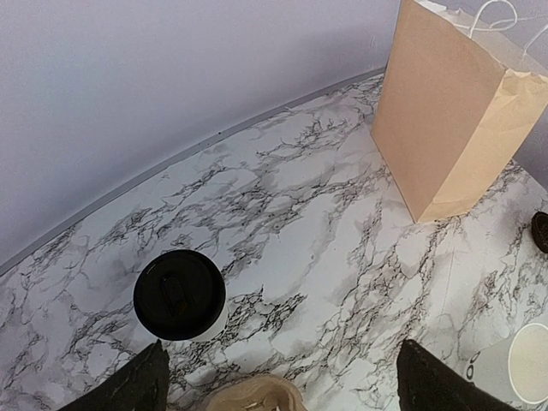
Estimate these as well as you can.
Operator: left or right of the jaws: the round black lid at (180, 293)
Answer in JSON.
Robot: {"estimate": "left"}
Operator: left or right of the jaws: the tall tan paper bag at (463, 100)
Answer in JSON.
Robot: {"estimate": "right"}
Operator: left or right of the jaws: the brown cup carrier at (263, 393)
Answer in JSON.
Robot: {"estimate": "left"}
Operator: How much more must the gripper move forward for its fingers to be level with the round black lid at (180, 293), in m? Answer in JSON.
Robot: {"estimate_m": 0.123}
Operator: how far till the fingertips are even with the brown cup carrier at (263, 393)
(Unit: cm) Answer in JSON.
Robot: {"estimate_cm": 9.6}
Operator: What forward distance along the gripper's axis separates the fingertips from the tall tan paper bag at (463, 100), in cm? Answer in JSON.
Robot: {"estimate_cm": 22.8}
